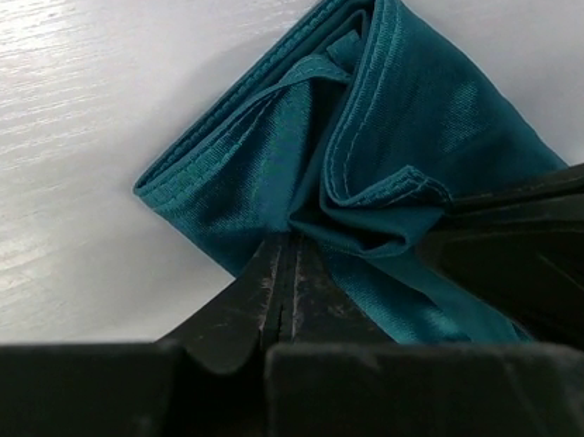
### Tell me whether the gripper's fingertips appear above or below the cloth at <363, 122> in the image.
below

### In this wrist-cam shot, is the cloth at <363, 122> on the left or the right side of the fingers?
right

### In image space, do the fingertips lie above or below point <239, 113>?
below

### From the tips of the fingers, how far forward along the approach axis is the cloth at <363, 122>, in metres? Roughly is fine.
roughly 0.02 m

